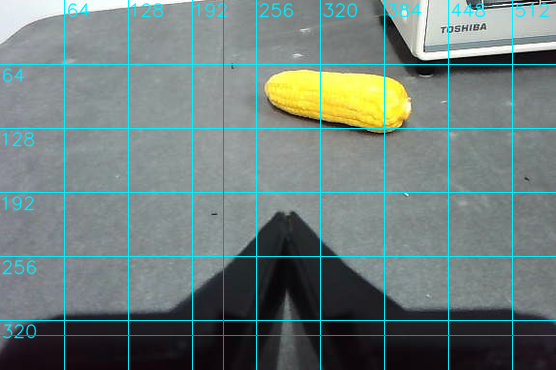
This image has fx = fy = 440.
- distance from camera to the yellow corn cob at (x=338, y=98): 0.357 meters
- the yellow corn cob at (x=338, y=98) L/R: right
